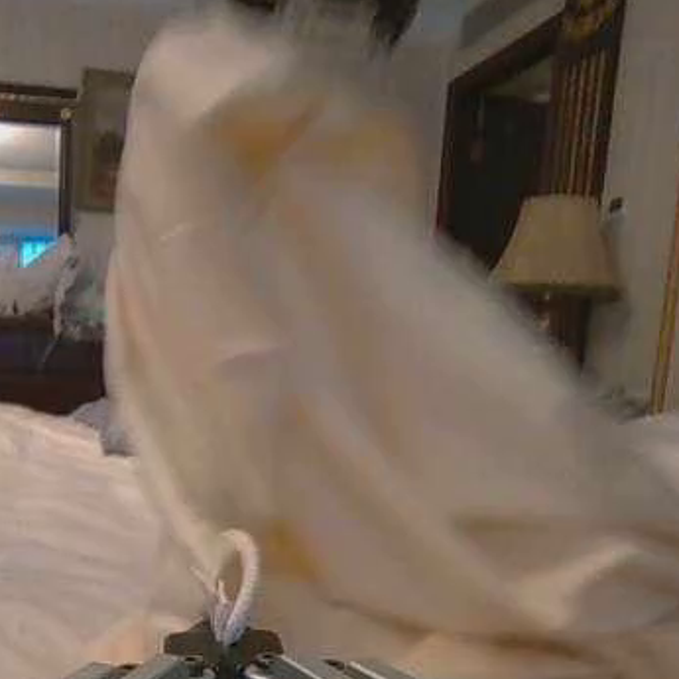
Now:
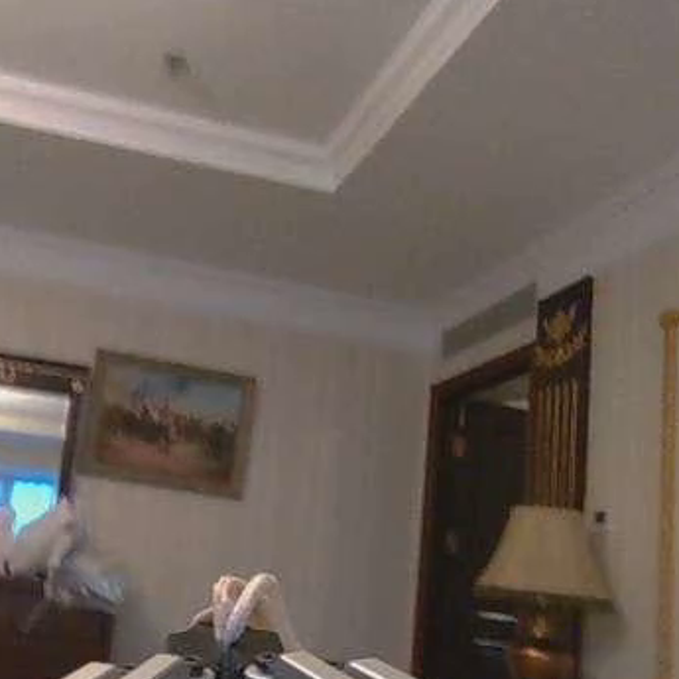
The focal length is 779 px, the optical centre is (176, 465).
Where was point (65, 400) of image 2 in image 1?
[56, 132]
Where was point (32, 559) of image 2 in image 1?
[38, 297]
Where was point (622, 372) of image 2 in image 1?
[656, 33]
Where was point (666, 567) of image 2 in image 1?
[677, 247]
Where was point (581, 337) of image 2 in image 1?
out of view
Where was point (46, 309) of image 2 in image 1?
[23, 27]
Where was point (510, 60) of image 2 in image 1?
out of view
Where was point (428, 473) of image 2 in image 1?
[442, 183]
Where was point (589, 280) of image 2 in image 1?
out of view
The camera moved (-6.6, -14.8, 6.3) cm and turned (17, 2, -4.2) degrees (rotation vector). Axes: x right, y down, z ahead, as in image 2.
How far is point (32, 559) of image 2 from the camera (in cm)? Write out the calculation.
In image 1: (38, 297)
Lens distortion: small
Without the rotation = (38, 297) rotated by (-17, -2, 4.2) degrees = (17, 520)
Parallax in y = 520 - 559 = -39 px
Pixels from centre = 520 - 465 = 55 px
Depth = (focal length * move down - pixels from centre * move ahead) / parallax = (779 * (-14.8) - 55 * 6.3) / (-39) = (-11529.2 - 346.5) / (-39) = -11875.7 / (-39) = 304.5 cm
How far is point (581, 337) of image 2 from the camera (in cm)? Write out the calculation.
In image 1: out of view, so can't triangulate
Depth by eye ~ 285.5 cm
